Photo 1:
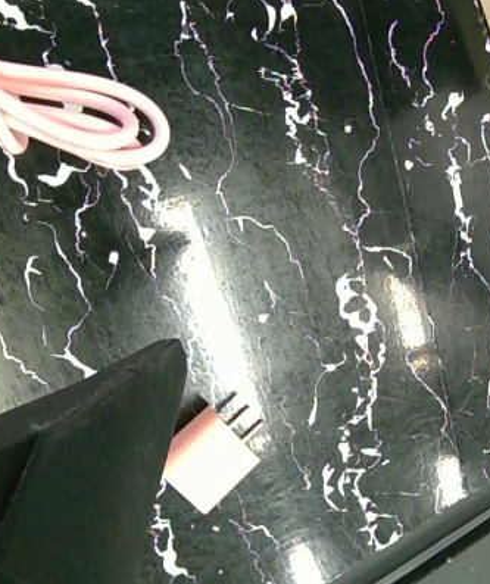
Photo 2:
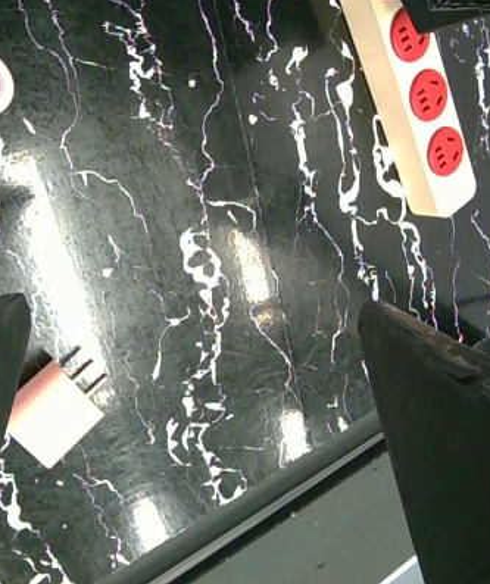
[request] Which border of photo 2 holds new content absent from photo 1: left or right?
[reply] right
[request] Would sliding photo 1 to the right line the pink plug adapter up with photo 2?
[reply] no
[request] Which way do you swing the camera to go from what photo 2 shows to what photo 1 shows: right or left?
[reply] left
